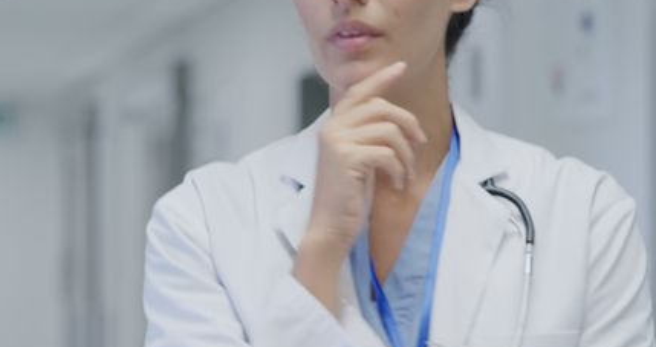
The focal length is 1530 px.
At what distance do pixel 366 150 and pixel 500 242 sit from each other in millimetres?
190

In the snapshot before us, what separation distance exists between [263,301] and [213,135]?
21.7 ft

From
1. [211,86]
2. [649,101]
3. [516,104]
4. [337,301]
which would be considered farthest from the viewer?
[211,86]

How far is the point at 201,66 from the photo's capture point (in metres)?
8.21

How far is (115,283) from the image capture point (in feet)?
34.1

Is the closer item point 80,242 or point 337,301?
point 337,301

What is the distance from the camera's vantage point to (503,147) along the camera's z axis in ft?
4.64

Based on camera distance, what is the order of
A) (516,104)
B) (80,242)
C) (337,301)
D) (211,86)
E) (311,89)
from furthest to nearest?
(80,242) → (211,86) → (311,89) → (516,104) → (337,301)

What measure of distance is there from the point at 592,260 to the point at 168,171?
7851 millimetres

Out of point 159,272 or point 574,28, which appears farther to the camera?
point 574,28

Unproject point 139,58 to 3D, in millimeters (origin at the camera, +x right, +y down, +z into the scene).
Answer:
(-1192, -728, 9777)

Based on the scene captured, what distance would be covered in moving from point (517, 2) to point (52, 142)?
10349 millimetres

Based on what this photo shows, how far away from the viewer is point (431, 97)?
1.35 meters

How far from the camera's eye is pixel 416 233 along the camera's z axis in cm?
134

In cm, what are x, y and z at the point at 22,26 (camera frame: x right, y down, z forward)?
(-174, -84, 880)

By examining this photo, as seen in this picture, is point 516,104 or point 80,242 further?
point 80,242

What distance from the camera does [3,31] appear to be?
898 centimetres

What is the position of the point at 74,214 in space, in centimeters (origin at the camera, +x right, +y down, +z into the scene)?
(-209, 34, 1275)

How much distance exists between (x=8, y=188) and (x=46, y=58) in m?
3.57

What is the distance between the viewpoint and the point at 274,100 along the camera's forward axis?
6790 millimetres

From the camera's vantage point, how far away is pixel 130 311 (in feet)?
31.8

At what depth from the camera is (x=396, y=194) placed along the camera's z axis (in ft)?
4.45

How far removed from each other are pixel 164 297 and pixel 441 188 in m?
0.27
